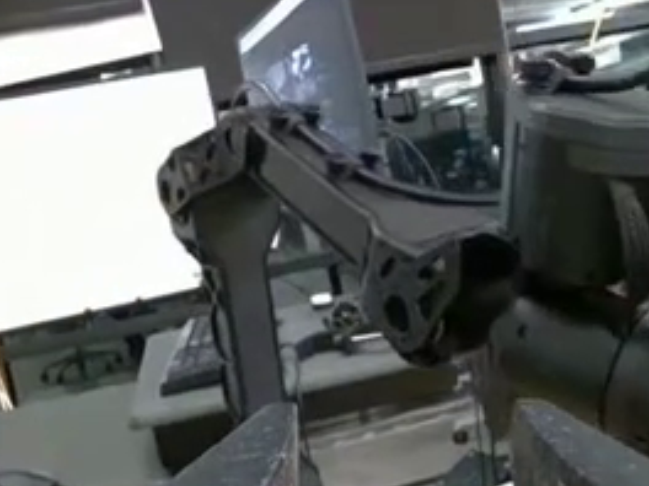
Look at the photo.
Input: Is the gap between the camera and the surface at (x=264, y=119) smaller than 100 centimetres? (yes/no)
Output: Yes.
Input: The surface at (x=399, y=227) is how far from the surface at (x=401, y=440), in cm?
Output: Just about 343.4 centimetres.
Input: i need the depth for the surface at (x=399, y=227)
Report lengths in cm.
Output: Approximately 36.6 centimetres.
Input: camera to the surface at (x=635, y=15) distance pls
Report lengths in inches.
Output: Approximately 153.5 inches.
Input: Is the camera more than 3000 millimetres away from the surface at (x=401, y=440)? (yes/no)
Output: Yes.
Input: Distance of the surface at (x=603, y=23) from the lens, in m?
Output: 3.891 metres or so.
